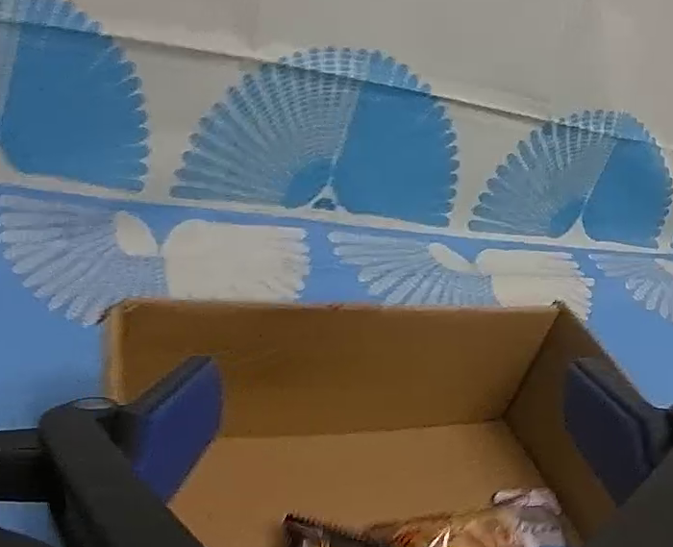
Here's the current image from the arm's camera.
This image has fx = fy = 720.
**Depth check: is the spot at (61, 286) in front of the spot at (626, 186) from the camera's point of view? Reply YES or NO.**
YES

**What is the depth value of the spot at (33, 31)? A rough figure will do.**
around 20 inches

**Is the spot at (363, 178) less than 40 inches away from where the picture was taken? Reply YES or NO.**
YES

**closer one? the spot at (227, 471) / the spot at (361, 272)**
the spot at (227, 471)

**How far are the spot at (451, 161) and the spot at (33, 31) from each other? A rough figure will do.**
around 16 inches

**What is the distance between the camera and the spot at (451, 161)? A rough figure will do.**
around 27 inches

